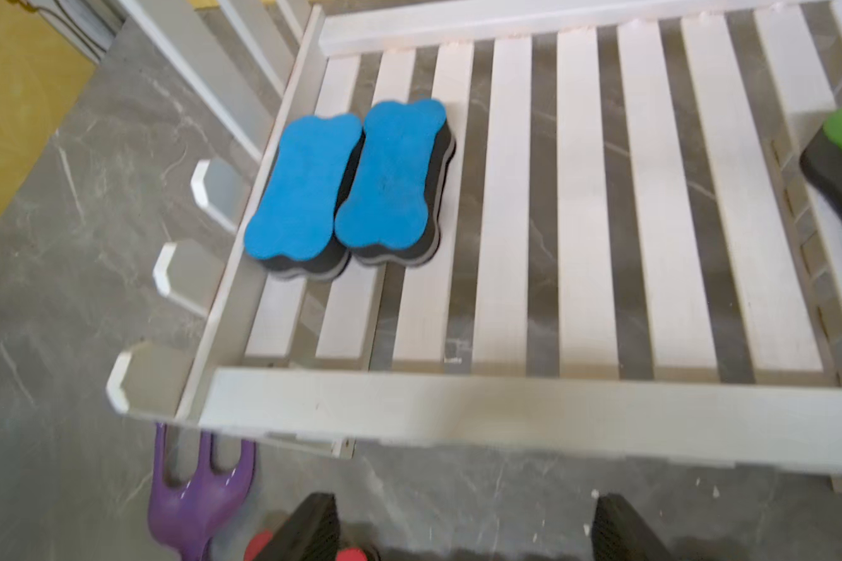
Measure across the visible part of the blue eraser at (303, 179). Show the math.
Actual span ≈ 7.2 cm
Edge pixels: (292, 273), (311, 116)
Span in pixels = √((311 - 292)² + (273 - 116)²) = 158 px
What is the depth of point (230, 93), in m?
0.177
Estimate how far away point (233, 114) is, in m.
0.179
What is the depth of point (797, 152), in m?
0.170
